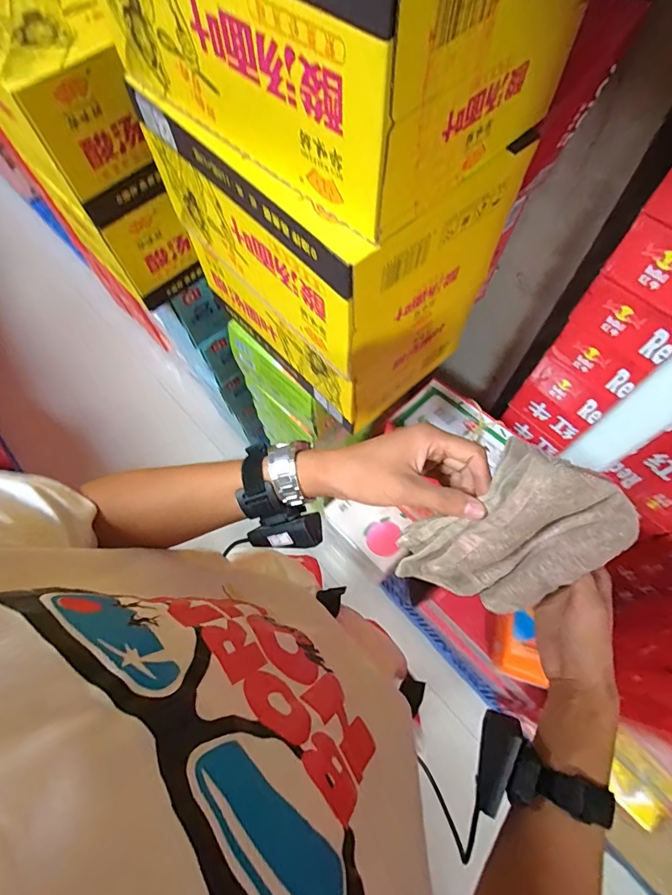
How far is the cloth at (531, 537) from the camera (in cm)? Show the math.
Edges: (395, 572), (637, 514)
Actual size ~ 21.0 cm
Apparent size = sqrt((637 - 395)**2 + (572 - 514)**2) = 249 px
Focal length ~ 430 px
Depth = focal length * actual size / apparent size = 430 * 21.0 / 249 = 36.3 cm
